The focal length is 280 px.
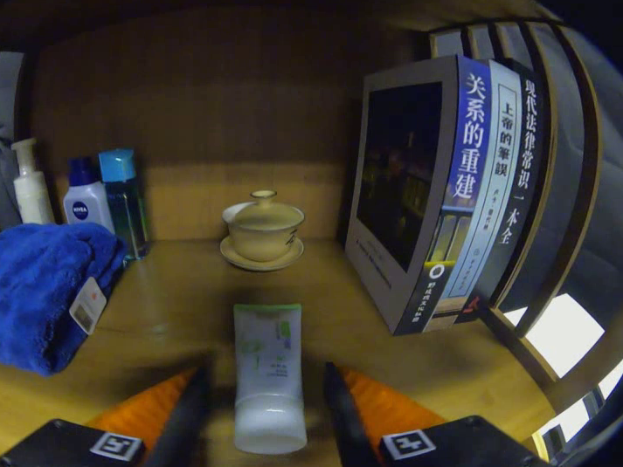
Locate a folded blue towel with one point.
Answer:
(32,292)

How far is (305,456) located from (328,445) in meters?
0.021

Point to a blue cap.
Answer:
(83,171)

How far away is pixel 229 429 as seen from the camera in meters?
0.161

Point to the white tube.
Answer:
(270, 377)

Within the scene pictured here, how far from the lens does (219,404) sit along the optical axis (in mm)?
184

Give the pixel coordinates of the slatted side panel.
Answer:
[564, 160]

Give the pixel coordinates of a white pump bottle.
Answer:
(31,185)

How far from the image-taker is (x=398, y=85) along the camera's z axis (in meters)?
0.250

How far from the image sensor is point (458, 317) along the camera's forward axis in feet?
0.984

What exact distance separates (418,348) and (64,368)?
38.6 centimetres

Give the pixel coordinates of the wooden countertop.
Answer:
(159,318)

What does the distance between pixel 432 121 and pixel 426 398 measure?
0.283 m

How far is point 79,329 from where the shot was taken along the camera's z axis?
210 mm

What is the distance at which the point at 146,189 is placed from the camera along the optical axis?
404 mm

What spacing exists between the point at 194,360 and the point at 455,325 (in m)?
0.311

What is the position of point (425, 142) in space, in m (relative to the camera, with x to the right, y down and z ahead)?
(0.105, -0.094, 0.227)

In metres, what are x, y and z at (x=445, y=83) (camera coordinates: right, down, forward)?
(0.116, -0.143, 0.179)

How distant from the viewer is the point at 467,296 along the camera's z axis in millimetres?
281

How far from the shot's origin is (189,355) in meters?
0.233
